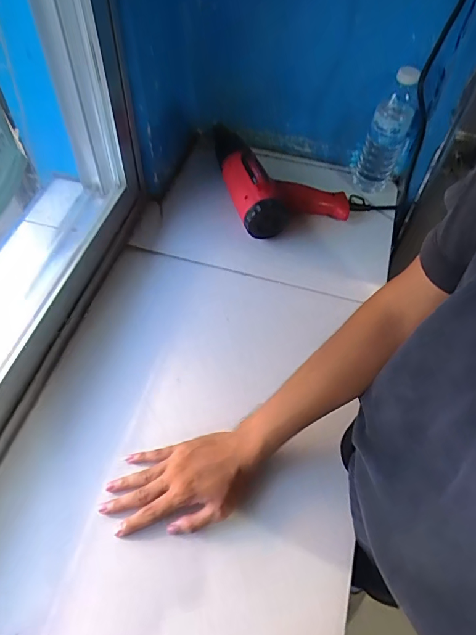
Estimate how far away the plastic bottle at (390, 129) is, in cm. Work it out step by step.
Edge pixels: (413, 66), (366, 192)
Real size ≈ 22.1 cm
Size in the image = √((413 − 366)² + (192 − 66)²) = 134 px
Focal length ≈ 450 px
Depth = focal length × real size / size in the image = 450 × 22.1 / 134 = 74.2 cm
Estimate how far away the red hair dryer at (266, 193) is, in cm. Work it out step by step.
Edge pixels: (213, 141), (348, 217)
Real size ≈ 26.4 cm
Size in the image = √((348 − 213)² + (217 − 141)²) = 155 px
Depth = focal length × real size / size in the image = 450 × 26.4 / 155 = 76.6 cm
